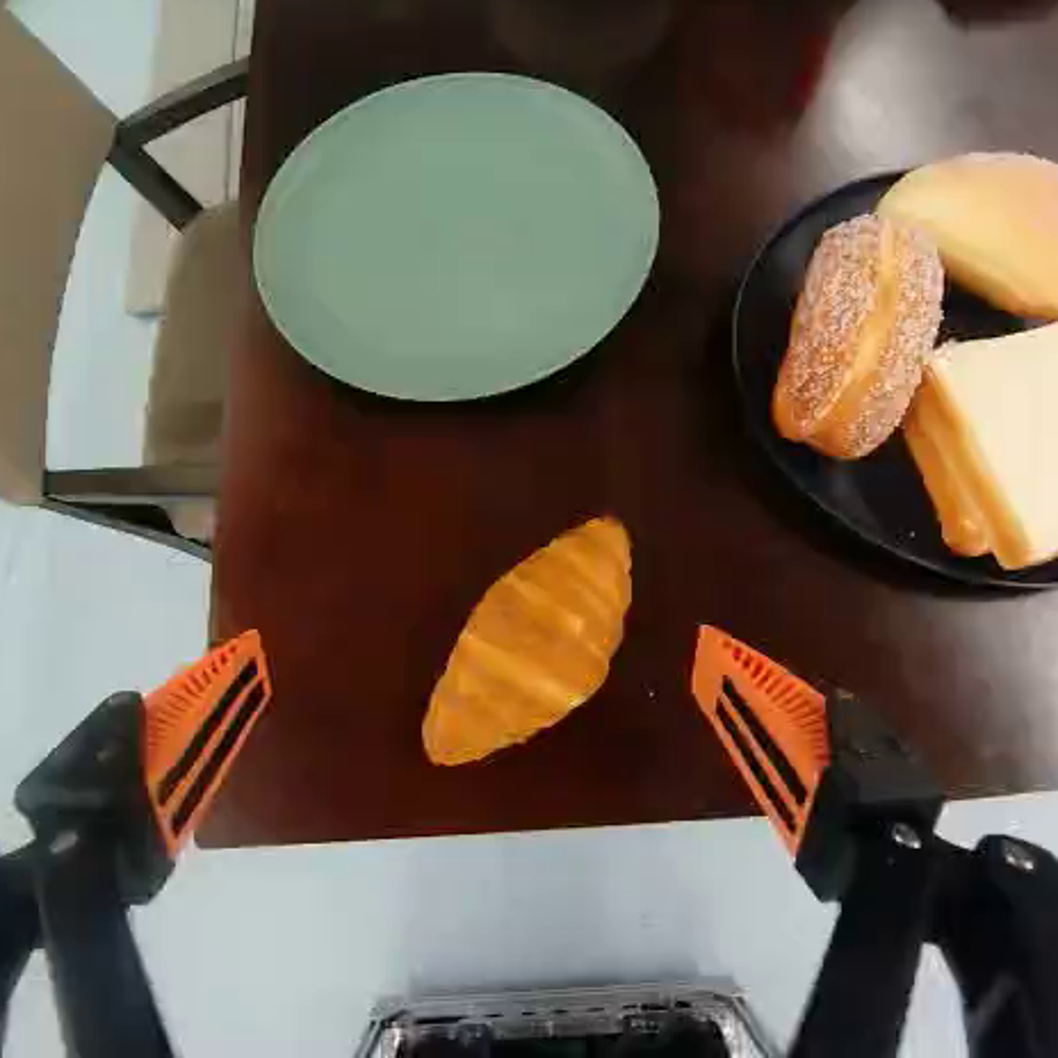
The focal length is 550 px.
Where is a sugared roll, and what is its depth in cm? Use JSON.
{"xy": [863, 336], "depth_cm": 25.5}
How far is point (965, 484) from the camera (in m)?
0.261
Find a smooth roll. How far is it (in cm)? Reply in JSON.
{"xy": [1006, 231], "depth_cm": 27.1}
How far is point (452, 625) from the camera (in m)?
0.292
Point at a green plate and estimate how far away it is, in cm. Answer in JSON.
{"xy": [459, 238], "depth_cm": 35.4}
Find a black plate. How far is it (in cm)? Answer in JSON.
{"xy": [869, 514], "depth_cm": 28.6}
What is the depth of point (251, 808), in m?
0.275
